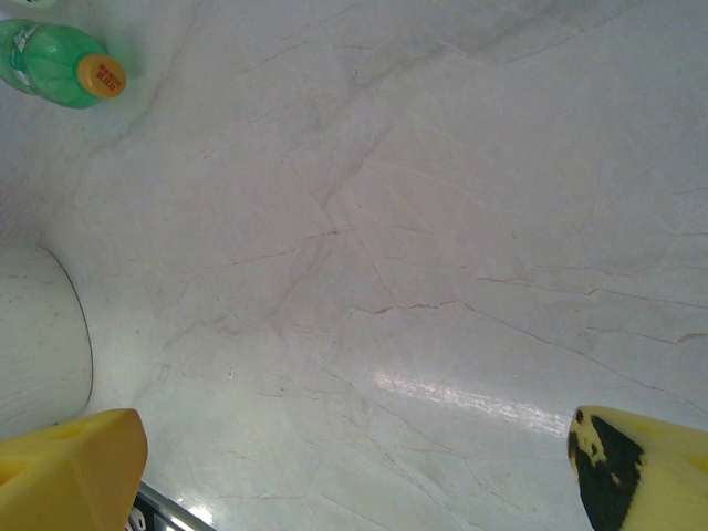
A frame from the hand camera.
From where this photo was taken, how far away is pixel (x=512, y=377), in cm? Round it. Approximately 21 centimetres.
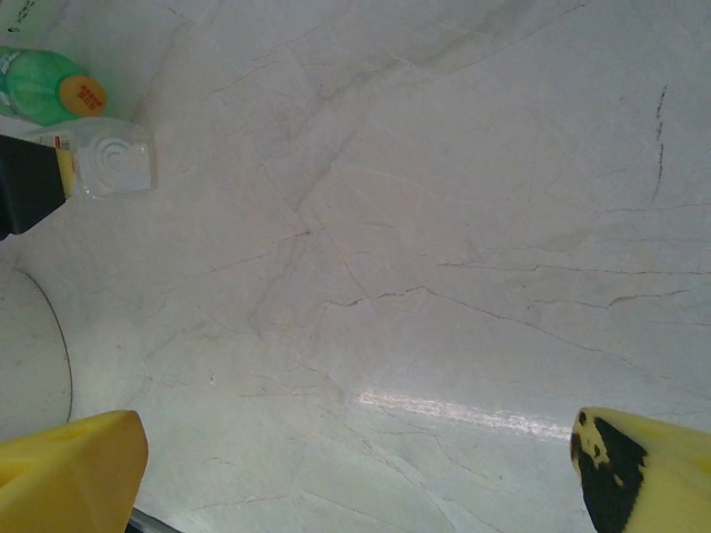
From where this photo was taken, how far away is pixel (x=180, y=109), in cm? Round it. Approximately 33 centimetres.
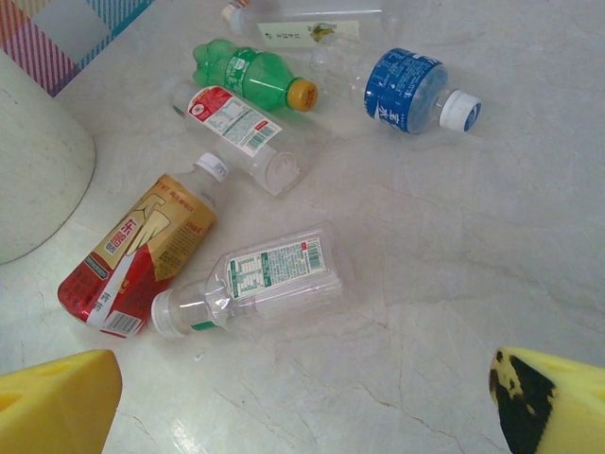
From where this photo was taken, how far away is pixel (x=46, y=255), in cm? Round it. Approximately 43 centimetres.
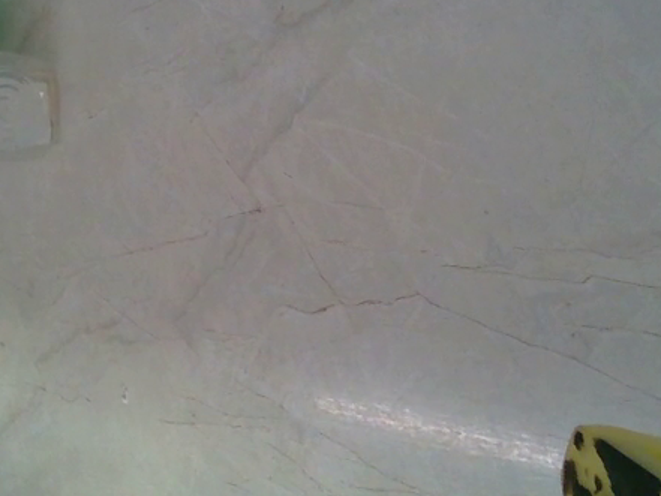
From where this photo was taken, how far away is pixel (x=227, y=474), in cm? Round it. Approximately 31 centimetres.
